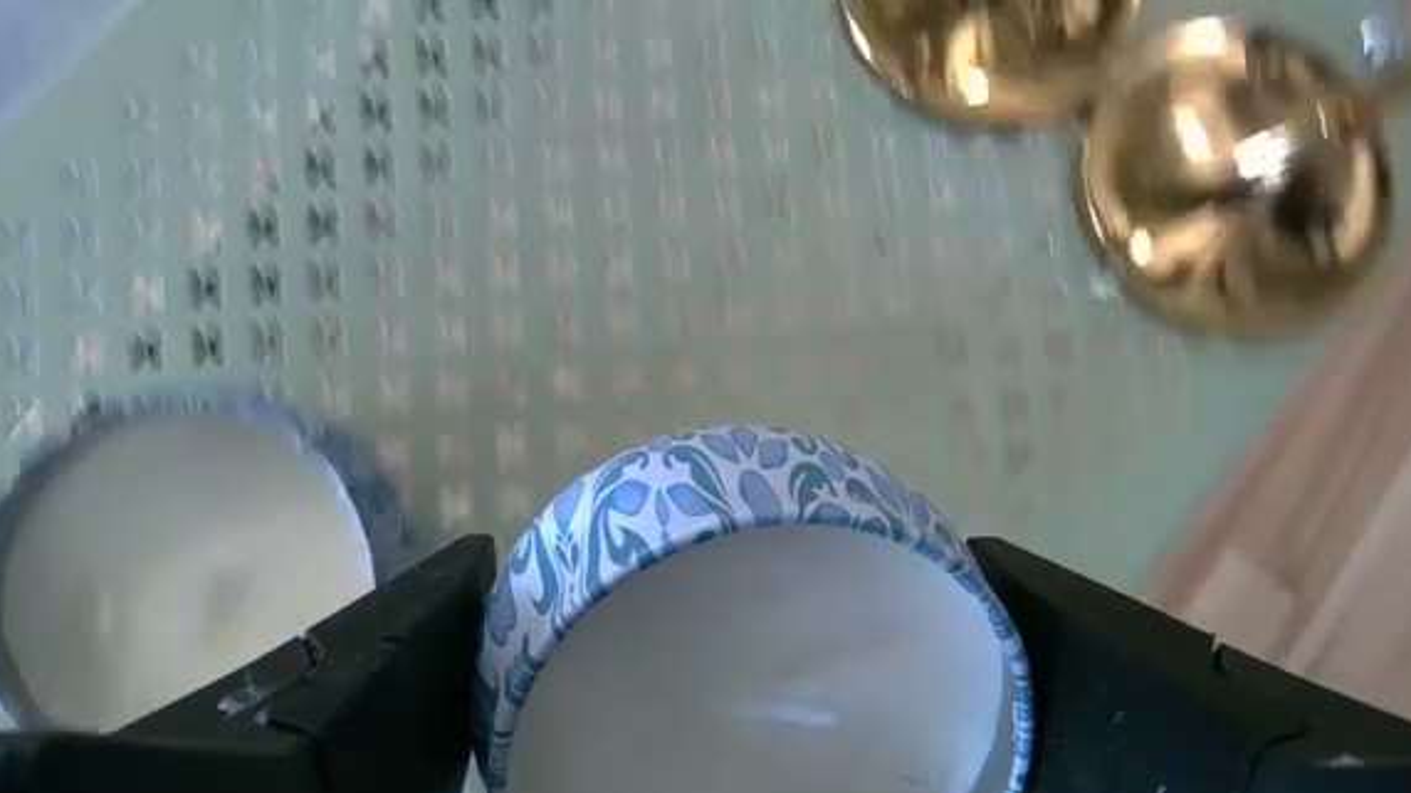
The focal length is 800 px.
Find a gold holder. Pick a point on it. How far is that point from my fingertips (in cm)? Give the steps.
Where the fingertips would meet: pixel (731, 592), depth ≈ 11.0 cm
Gold holder: pixel (989, 62), depth ≈ 32.0 cm
Ahead = object depth - fingertip depth = 32.0 - 11.0 = 21.0 cm
Right of the fingertips ≈ 12.4 cm
Down from the fingertips ≈ -17.6 cm
Total distance = sqrt(ahead^2 + right^2 + down^2) = sqrt(21.0^2 + 12.4^2 + (-17.6)^2) = 30.1 cm
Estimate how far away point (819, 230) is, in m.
0.313
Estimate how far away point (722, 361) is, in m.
0.306
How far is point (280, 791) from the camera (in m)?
0.057
